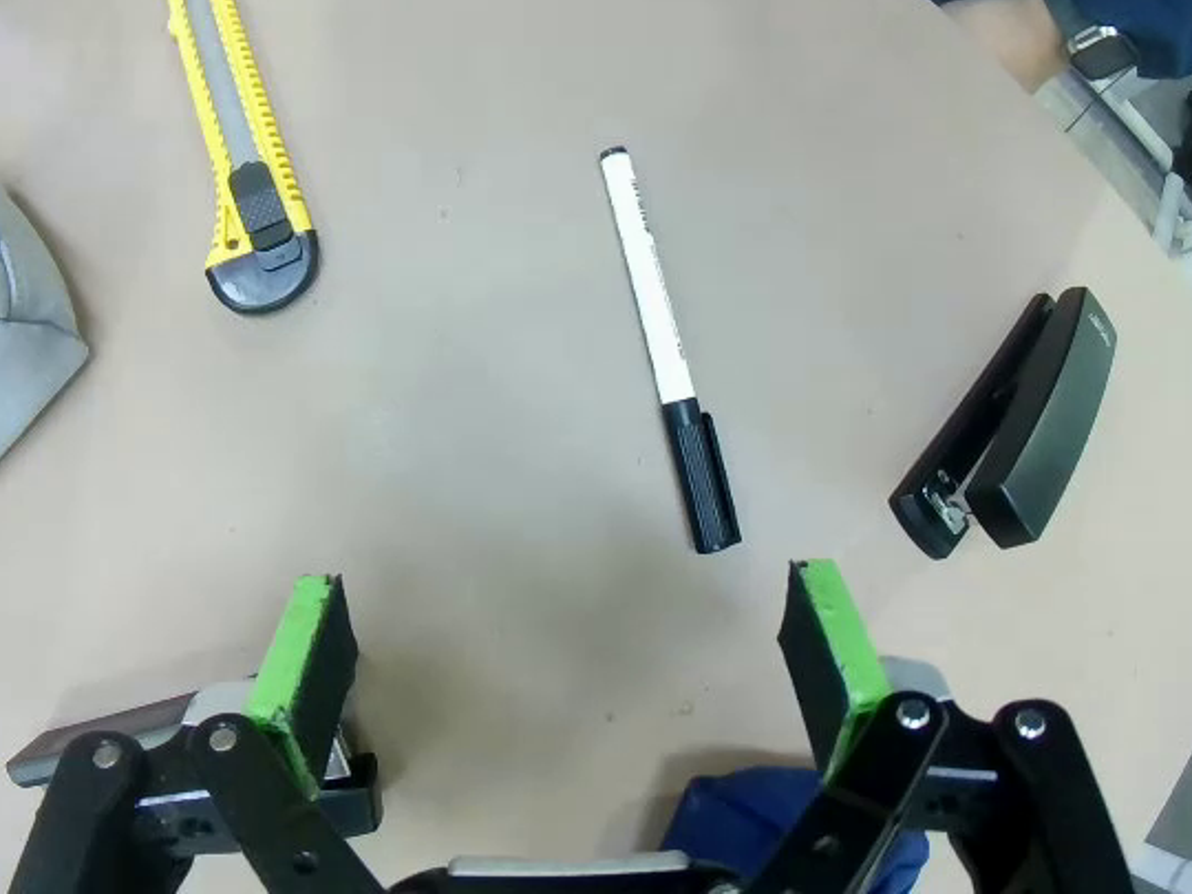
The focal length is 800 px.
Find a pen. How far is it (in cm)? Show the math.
Location: (692, 435)
Edges: (621, 148), (720, 551)
Size in pixels = sqrt((720 - 621)^2 + (551 - 148)^2) = 415 px
Actual size ≈ 14.1 cm
Distance = focal length * actual size / size in pixels = 800 * 14.1 / 415 = 27.2 cm
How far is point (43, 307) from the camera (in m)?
0.204
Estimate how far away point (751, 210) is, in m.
0.273
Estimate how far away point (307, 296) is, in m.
0.250
